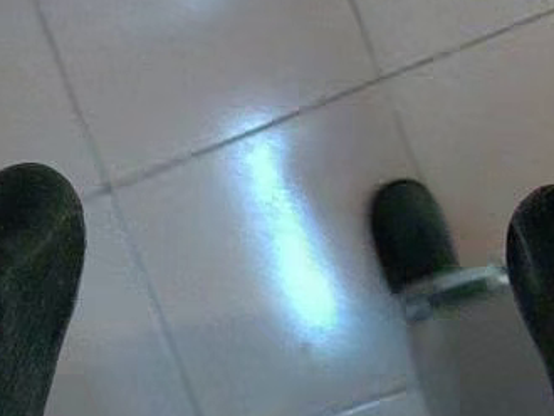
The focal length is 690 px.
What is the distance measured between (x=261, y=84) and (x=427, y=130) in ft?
0.549

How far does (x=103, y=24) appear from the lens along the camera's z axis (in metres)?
0.657

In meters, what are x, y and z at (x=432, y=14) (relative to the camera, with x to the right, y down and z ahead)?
(0.148, -0.187, 0.644)

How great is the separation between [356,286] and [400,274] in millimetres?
52

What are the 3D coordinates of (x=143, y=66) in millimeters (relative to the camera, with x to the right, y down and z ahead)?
(-134, -142, 660)

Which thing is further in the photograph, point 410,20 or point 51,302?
point 410,20

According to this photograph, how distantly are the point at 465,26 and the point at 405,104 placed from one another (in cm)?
9.4

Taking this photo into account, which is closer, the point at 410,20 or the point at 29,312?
the point at 29,312

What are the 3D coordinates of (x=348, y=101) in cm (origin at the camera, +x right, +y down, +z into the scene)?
(6.8, -10.5, 65.5)

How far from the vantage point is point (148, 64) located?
659 mm

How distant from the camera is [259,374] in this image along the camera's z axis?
0.680 meters

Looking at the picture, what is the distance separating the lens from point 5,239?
0.258 feet

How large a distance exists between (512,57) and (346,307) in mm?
290

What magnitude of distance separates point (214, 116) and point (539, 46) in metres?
0.320

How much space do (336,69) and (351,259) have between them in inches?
7.33

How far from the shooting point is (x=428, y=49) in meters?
0.647

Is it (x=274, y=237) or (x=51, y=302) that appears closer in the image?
(x=51, y=302)

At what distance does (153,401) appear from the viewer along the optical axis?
68.8cm

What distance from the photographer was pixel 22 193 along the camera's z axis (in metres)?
0.090

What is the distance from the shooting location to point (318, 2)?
0.648 meters

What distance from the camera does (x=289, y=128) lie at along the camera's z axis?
2.162 ft
